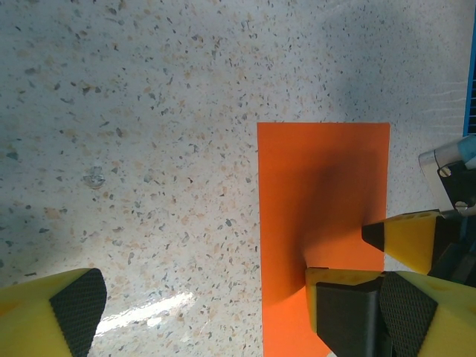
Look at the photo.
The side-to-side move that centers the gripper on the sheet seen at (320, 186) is 58 millimeters to the right.
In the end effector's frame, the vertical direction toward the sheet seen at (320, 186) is down.
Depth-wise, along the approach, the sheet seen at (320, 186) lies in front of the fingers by 124 millimeters.
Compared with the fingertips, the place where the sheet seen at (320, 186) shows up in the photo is higher.
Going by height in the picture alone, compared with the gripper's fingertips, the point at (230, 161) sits higher.
